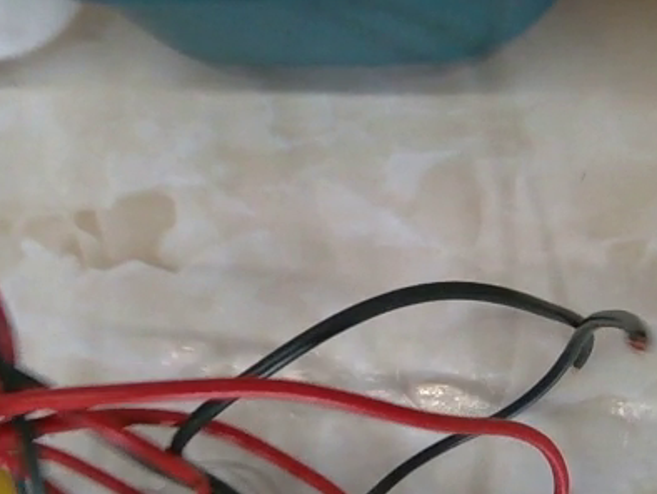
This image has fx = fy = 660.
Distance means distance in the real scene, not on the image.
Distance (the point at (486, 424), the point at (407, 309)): 38 mm
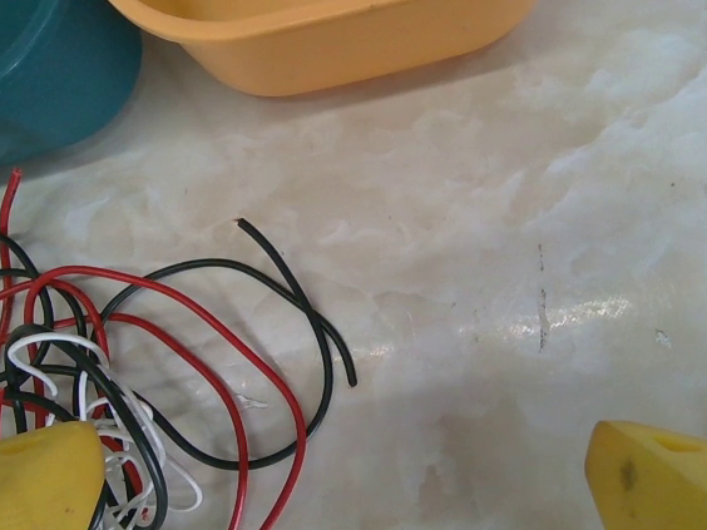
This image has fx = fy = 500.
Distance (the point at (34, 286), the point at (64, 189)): 46 mm
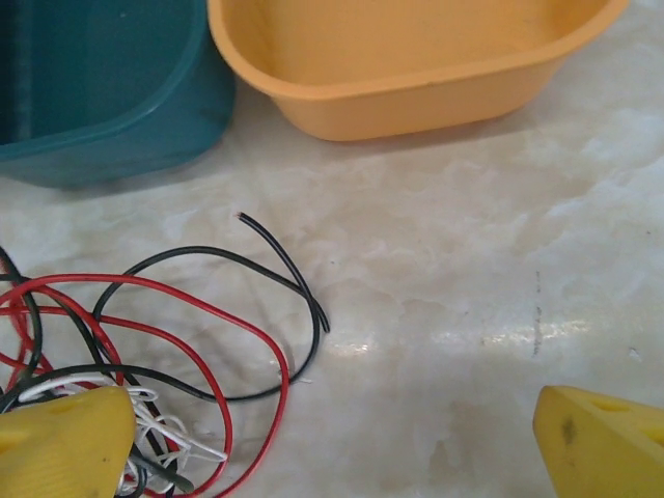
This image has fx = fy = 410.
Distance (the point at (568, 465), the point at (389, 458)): 114 mm
